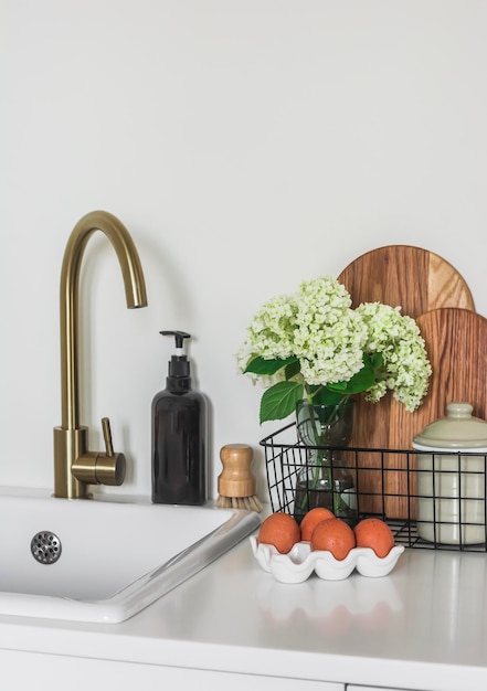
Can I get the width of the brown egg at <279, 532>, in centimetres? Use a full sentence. The span of the brown egg at <279, 532> from edge to edge is 4 cm.
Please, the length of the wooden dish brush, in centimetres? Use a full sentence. At its longest, the wooden dish brush measures roughly 8 cm.
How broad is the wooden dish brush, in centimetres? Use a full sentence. The estimated width of the wooden dish brush is 5 cm.
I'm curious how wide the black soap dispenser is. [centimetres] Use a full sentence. Edge to edge, the black soap dispenser spans 7 cm.
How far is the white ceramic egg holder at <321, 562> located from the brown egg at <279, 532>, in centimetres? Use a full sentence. The white ceramic egg holder at <321, 562> and the brown egg at <279, 532> are 6 cm apart.
